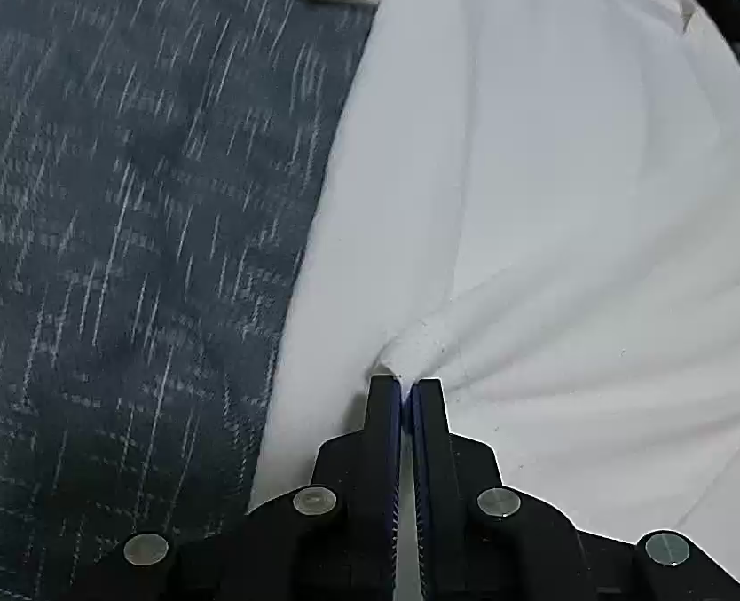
Which is nearer to us in this shot, point (194,143) or point (589,138)? Tell me briefly. Answer: Point (194,143) is nearer the lens.
What's the 3D distance point (589,138) to point (56,399), in millimeters? Tell me briefly. Answer: They're about 219 millimeters apart.
From this vantage point, how far off is point (134,398), in millimeters? Tell me briefly. Answer: Around 113 millimeters.
depth of point (391,25)
Answer in millimeters. Tell me briefly. Answer: About 181 millimeters.
Give me the depth of point (462,58). Answer in millimeters. Tell me briefly. Answer: 192 millimeters, roughly.
Determine whether point (613,436) or point (56,399) is closer to the camera. Tell me briefly. Answer: point (56,399)
